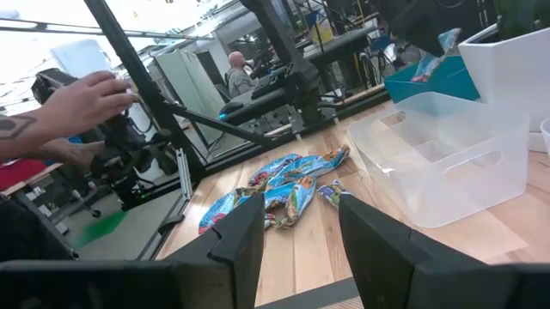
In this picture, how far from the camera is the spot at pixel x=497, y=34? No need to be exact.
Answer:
36 centimetres, roughly.
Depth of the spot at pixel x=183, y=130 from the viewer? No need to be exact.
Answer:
The camera is 76 centimetres from the spot at pixel x=183, y=130.
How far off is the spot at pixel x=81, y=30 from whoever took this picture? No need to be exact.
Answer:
It's about 326 centimetres away.
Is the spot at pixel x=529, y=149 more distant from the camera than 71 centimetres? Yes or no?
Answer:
No.
